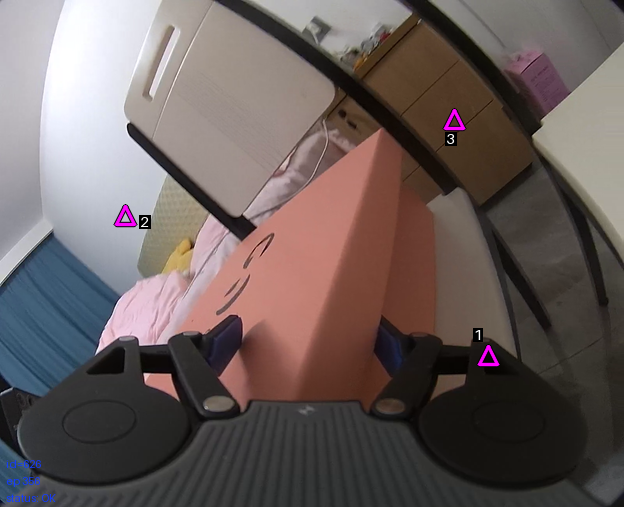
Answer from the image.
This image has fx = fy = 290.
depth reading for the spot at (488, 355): 7.4 centimetres
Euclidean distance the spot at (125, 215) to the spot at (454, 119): 212.6 centimetres
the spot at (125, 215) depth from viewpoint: 188.0 centimetres
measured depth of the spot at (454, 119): 65.7 centimetres
